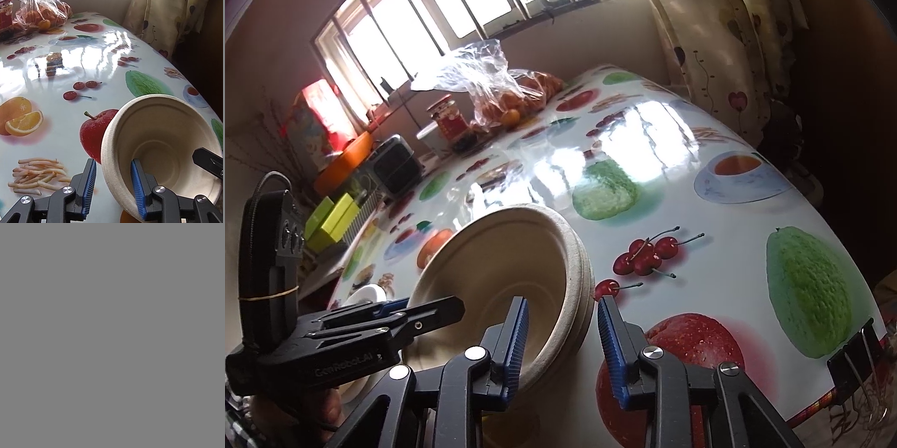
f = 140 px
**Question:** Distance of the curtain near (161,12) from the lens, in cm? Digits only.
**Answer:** 44.6

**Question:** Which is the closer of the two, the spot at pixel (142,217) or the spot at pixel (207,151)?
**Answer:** spot at pixel (142,217)

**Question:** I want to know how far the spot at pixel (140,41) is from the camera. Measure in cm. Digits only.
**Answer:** 38.2

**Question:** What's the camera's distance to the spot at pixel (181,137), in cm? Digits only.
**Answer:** 15.2

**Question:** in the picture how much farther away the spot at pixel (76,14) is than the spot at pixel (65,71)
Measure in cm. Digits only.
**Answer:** 26.6

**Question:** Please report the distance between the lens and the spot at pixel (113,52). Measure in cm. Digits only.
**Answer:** 31.3

